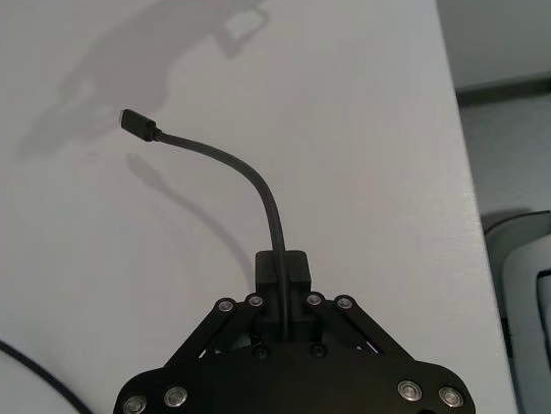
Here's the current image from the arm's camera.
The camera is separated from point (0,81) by 14.0 inches.
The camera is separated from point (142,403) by 3.9 inches.
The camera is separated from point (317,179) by 9.7 inches.
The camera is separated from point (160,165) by 10.7 inches.
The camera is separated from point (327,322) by 5.7 inches.
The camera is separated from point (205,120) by 11.2 inches.
